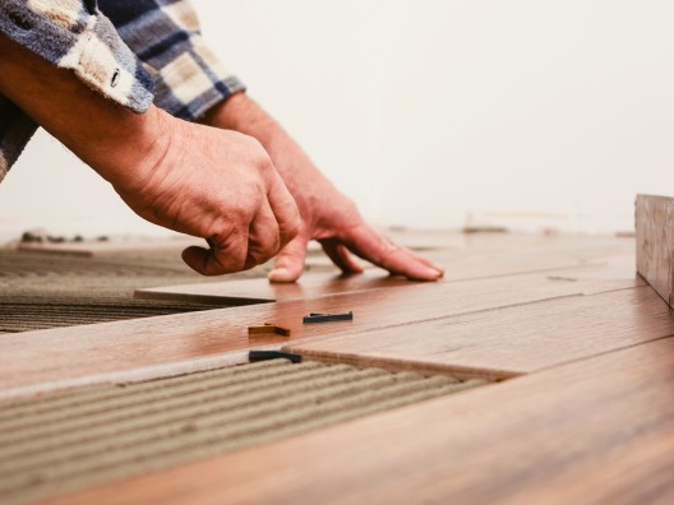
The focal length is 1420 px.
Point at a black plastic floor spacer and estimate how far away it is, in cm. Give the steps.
Pixel: (327, 318)
Edges: (301, 319), (352, 315)
Size in pixels = √((352 − 301)² + (319 − 315)²) = 51 px
True size ≈ 4.2 cm
Depth = focal length × true size / size in pixels = 1420 × 4.2 / 51 = 116.9 cm
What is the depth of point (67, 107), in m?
1.176
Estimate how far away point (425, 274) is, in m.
1.630
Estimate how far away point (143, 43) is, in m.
1.588
